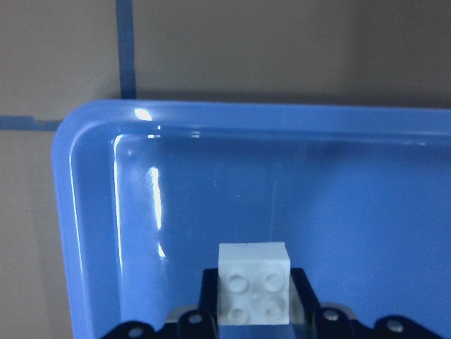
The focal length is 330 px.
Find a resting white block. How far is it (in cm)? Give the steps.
Pixel: (254, 270)
Endpoints: (218, 283), (288, 283)
Size in pixels = 288 - 218 = 70 px
Actual size ≈ 3.0 cm
Distance from the camera = focal length * actual size / size in pixels = 330 * 3.0 / 70 = 14.1 cm
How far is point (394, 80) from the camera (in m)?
0.199
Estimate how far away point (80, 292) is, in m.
0.215
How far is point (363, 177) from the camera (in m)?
0.216
